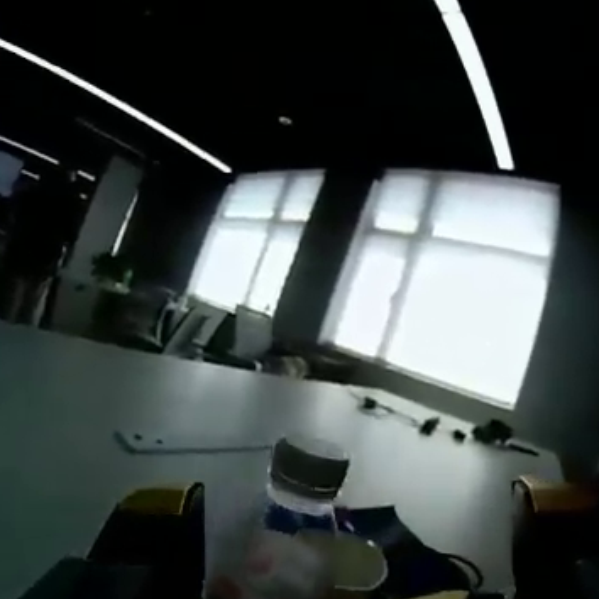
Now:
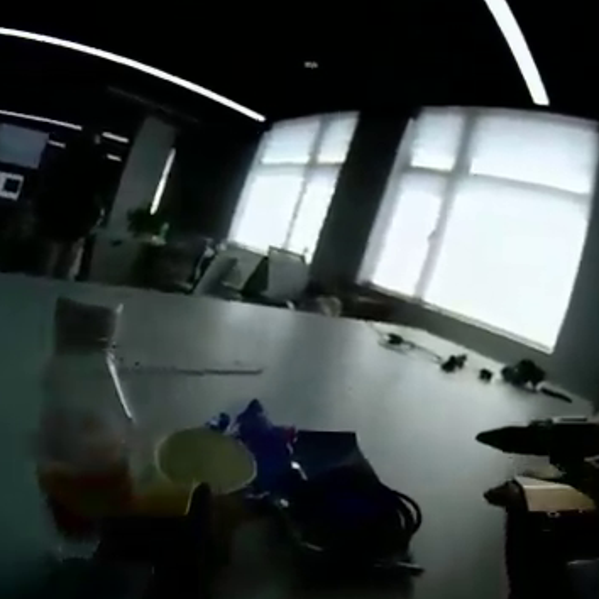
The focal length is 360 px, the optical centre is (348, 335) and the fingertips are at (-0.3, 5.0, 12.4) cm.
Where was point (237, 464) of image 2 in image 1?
[369, 562]
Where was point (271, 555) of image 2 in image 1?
out of view
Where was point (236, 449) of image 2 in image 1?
[366, 549]
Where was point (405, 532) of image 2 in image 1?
[471, 587]
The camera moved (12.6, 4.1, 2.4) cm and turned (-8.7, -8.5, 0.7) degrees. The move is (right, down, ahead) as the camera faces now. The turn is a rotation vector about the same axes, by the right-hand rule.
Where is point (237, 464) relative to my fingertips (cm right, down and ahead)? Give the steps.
In image 1: (369, 562)
Lens distortion: large, but it has little effect on this depth
Corrected for the turn = (369, 562) rotated by (8.7, 8.5, -0.7) degrees = (422, 495)
Parallax in x = 422 - 237 = 185 px
Pixels from centre = 422 - 348 = 74 px
Depth = (focal length * move right - pixels from centre * move ahead) / parallax = (360 * 12.6 - 74 * 2.4) / 185 = (4536 - 177.6) / 185 = 4358.4 / 185 = 23.6 cm
Right of the camera ≈ -7.9 cm
Down from the camera ≈ 9.2 cm
From the fingertips = (right, down, depth) - fingertips = (-7.9, 9.2, 23.6) - (-0.3, 5.0, 12.4) = (-7.6, 4.2, 11.2) cm
Between the fingers? no
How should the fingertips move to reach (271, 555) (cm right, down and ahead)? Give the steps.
In image 1: out of view, so can't triangulate
Depth ≈ 23.0 cm
Right of the camera ≈ -5.8 cm
Down from the camera ≈ 16.6 cm
From the fingertips = (right, down, depth) - fingertips = (-5.8, 16.6, 23.0) - (-0.3, 5.0, 12.4) = (-5.5, 11.6, 10.6) cm
Between the fingers? no
